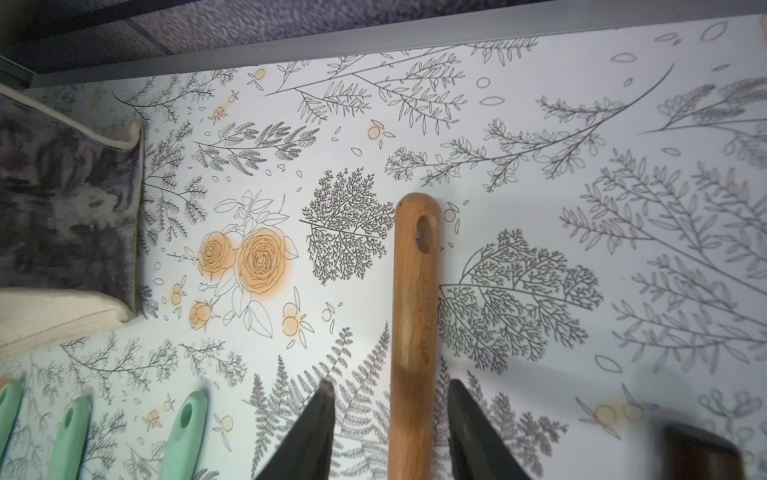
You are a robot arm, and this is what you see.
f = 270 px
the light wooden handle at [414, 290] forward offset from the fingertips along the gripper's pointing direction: 3.1 centimeters
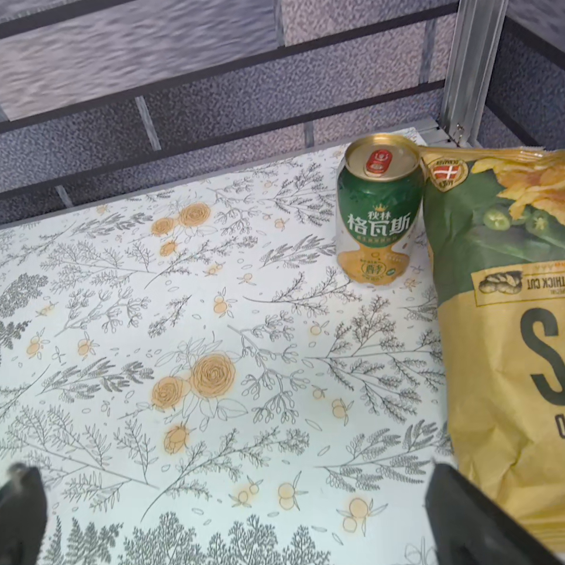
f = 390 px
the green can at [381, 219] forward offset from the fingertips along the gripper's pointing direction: 21.9 centimeters
